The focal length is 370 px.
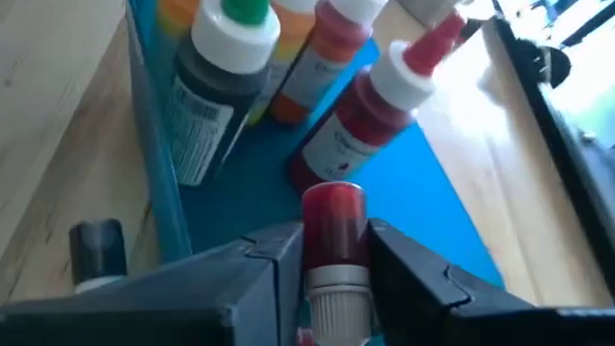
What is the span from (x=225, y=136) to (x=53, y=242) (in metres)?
0.082

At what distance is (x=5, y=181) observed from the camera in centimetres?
14.9

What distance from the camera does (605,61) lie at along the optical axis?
341.8cm

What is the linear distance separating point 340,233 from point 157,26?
0.379 ft

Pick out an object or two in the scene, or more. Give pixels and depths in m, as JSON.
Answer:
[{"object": "red bottle", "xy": [331, 236], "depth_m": 0.096}, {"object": "bin", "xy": [433, 204], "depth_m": 0.178}]

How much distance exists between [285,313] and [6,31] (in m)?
0.210

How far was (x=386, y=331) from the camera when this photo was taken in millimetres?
87

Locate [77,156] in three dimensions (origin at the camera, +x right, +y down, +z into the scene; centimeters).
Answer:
(-10.7, -0.8, 16.8)

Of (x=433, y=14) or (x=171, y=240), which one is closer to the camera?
(x=171, y=240)

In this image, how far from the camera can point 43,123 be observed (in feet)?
0.550

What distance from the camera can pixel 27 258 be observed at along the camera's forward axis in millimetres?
140

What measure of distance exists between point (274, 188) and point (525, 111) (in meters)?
0.339

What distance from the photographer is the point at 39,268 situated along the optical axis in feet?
0.461

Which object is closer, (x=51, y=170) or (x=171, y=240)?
(x=171, y=240)

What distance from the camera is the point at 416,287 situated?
6.9 cm

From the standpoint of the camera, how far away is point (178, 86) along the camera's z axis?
0.429ft

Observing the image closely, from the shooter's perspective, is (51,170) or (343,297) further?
(51,170)

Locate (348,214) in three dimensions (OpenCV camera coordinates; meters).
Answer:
(0.011, 0.011, 0.099)
